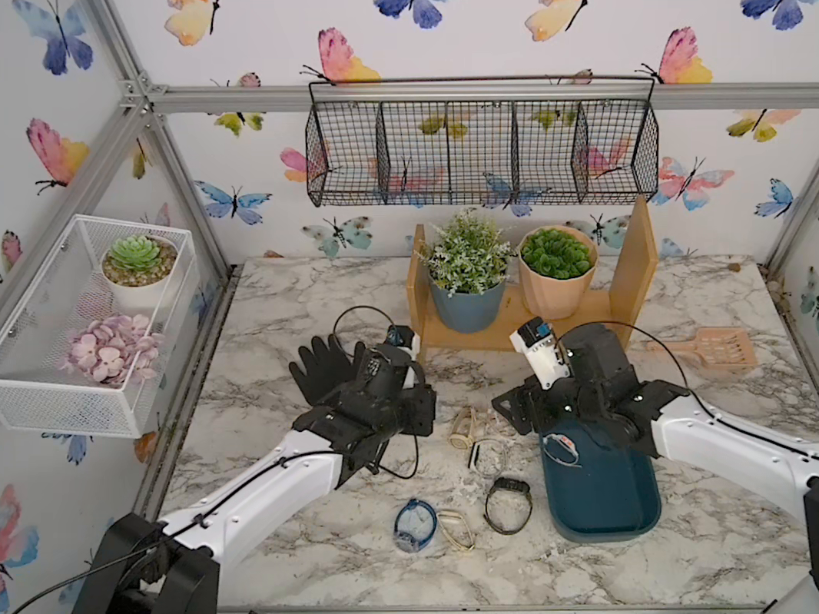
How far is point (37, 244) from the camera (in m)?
0.718
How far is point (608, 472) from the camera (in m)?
0.929
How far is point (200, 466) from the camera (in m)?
0.948
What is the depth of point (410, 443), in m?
0.973
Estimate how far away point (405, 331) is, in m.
0.779
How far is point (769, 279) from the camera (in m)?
1.244
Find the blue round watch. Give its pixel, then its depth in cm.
(416, 521), 89.0 cm
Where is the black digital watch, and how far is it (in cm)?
(512, 482), 87.4 cm
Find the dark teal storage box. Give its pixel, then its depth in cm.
(621, 501), 90.4 cm
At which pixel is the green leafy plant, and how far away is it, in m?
(465, 257), 0.906 m
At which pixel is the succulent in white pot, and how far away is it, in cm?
(135, 270), 72.6 cm
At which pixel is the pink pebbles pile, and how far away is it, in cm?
(115, 348), 63.4 cm
